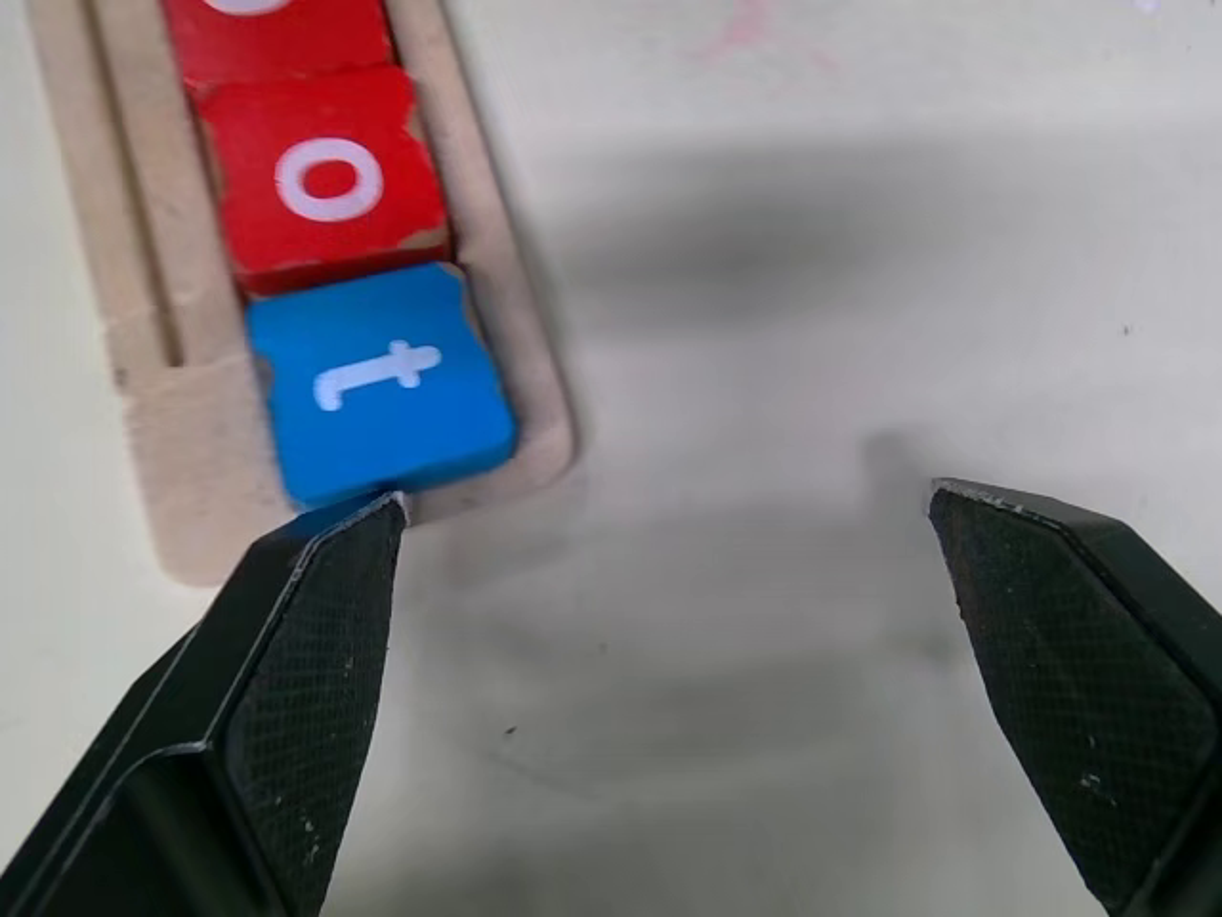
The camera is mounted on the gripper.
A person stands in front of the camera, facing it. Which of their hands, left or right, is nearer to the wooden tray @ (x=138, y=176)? right
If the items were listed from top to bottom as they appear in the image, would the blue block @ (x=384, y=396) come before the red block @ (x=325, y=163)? no
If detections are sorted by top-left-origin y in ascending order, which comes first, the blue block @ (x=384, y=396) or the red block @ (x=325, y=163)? the red block
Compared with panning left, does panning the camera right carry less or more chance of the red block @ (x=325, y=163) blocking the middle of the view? less
